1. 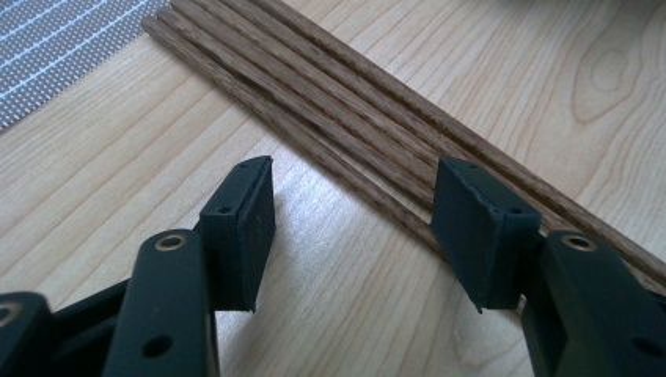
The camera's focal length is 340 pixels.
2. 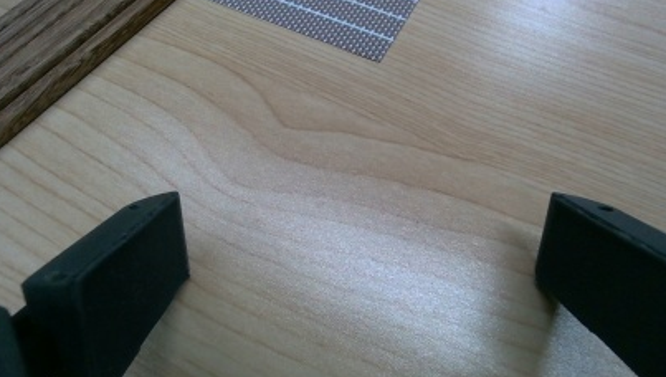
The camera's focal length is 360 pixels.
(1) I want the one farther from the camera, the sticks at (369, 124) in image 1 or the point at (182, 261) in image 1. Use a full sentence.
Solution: Comparing the sticks at (369, 124) in image 1 with the point at (182, 261) in image 1, the object at greater depth is the sticks at (369, 124) in image 1.
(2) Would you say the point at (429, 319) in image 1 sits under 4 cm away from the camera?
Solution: Nope.
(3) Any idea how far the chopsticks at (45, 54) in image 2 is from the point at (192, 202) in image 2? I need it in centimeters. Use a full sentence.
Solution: The 3D distance between the chopsticks at (45, 54) in image 2 and the point at (192, 202) in image 2 comes to 8.0 cm.
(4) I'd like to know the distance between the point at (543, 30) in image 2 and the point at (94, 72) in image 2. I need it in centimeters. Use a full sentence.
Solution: The Euclidean distance from the point at (543, 30) in image 2 to the point at (94, 72) in image 2 measures 16.7 cm.
